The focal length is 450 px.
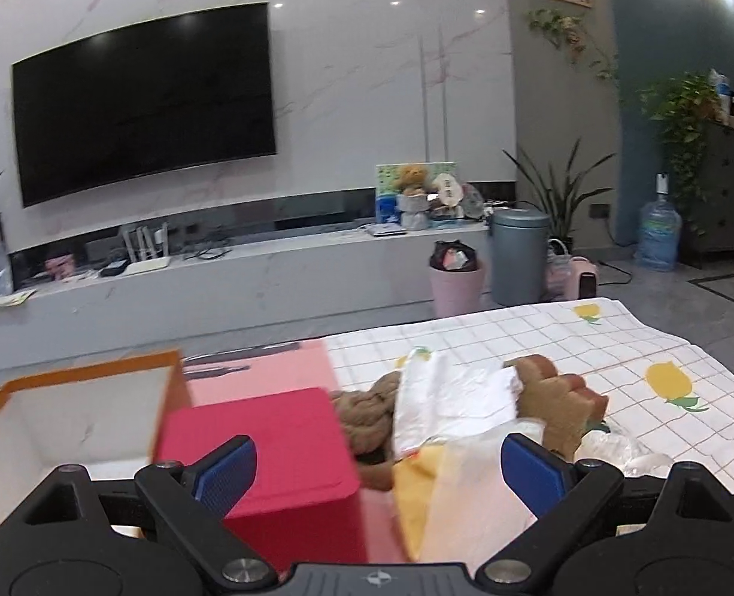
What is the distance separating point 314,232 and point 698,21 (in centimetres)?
319.4

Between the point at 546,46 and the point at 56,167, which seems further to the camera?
the point at 546,46

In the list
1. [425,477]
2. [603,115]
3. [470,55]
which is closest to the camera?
[425,477]

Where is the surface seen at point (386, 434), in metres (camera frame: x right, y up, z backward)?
(0.018, -0.126, -0.401)

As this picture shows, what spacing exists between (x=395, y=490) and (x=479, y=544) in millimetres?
80

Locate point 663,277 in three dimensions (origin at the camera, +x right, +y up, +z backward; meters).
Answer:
(1.702, 0.154, -2.179)

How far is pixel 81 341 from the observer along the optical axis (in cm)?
163.6

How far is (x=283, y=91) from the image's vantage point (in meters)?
1.799

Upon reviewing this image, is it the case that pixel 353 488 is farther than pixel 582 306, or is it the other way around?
pixel 582 306

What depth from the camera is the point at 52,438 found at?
379 millimetres

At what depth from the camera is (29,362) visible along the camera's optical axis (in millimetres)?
1583

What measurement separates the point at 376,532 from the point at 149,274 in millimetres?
1615

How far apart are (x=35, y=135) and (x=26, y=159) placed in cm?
11.3

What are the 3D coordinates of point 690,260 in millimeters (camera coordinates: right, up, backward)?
(2144, 302, -2411)

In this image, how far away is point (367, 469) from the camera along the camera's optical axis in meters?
0.376

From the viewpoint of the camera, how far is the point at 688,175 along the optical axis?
219.7 cm

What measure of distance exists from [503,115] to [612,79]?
0.853 metres

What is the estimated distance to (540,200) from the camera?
2.237 m

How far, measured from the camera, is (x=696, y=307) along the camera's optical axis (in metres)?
1.747

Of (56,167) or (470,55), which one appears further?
(470,55)

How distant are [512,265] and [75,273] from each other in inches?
77.13

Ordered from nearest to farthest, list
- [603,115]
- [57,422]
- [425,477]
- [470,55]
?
[425,477] → [57,422] → [470,55] → [603,115]

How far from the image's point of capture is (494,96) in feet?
6.659
